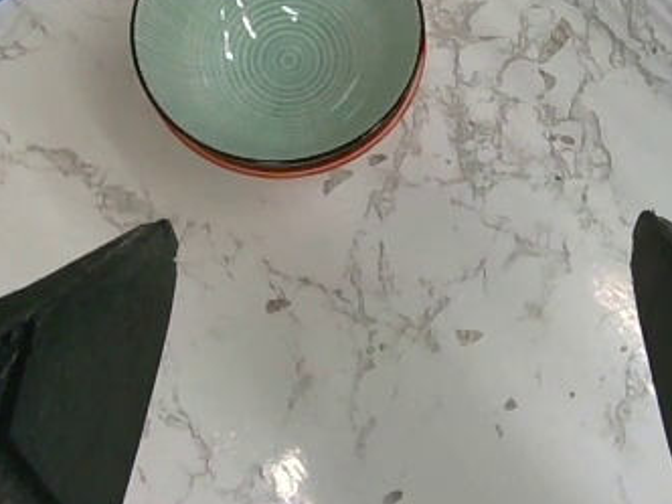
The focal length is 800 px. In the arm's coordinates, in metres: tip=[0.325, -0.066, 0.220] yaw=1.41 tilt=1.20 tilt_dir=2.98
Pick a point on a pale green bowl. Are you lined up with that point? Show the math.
Pale green bowl: pixel (280, 25)
Spot straight below the gripper: (407, 330)
Gap right in the image ≈ -0.057 m
Gap up in the image ≈ 0.131 m
Image right, in the arm's axes = (cos(yaw), sin(yaw)) = (cos(1.41), sin(1.41)) = (0.160, 0.987)
Image up, in the arm's axes = (-sin(yaw), cos(yaw)) = (-0.987, 0.160)
Move = gap right * image right + gap up * image up = -0.057 * (0.160, 0.987) + 0.131 * (-0.987, 0.160) = (-0.138, -0.035) m
Goal = tip + move = (0.325, -0.066) + (-0.138, -0.035) = (0.187, -0.101) m
Length of the move = sqrt((-0.138)^2 + (-0.035)^2) = 0.142 m
Lined up (within 0.02 m)? 0.142 >= 0.02, so no
